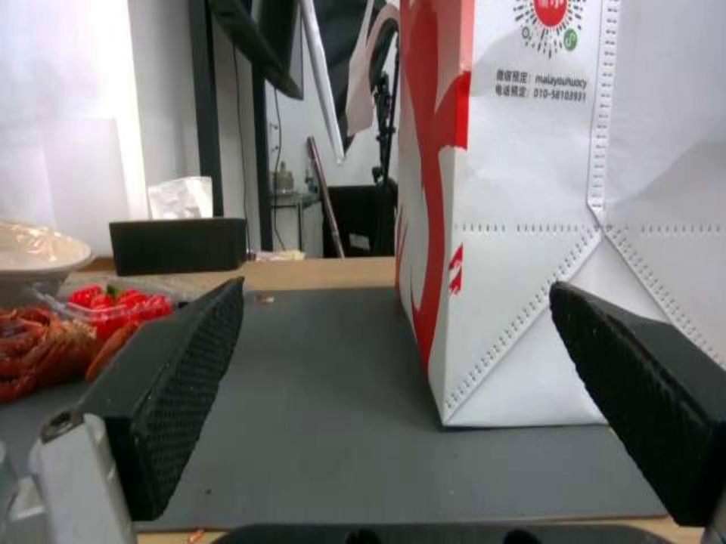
Where along the depth axis is the surface at (69, 288), counting from the camera in cm?
Answer:
60.5 cm.
I need to know which is nearer the camera, the surface at (234, 63) or the surface at (498, 452).
Answer:
The surface at (498, 452).
Which of the two, the surface at (473, 53) or the surface at (224, 233), is further from the camera?
Answer:
The surface at (224, 233).
